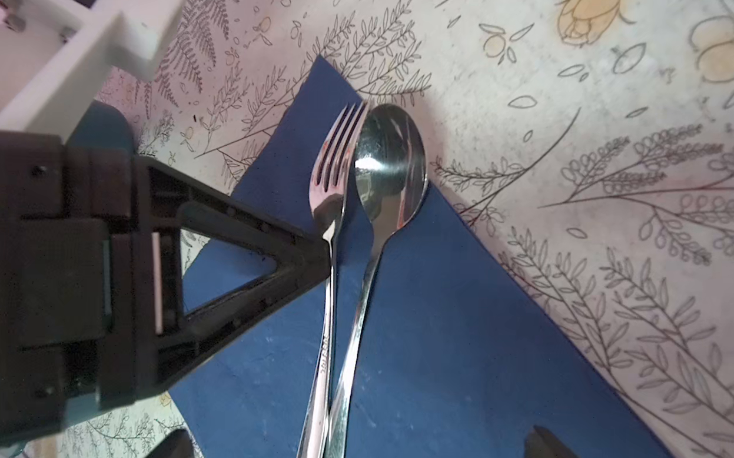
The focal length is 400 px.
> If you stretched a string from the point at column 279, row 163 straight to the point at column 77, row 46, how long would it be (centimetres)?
Approximately 9.6 centimetres.
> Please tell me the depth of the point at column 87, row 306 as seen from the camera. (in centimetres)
Approximately 8.9 centimetres.
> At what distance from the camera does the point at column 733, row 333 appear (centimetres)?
Approximately 10.2 centimetres.
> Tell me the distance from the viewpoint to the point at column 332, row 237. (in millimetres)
Approximately 173 millimetres.
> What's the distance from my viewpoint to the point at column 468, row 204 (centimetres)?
Approximately 14.5 centimetres.
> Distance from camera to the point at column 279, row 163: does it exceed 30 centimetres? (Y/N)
N.
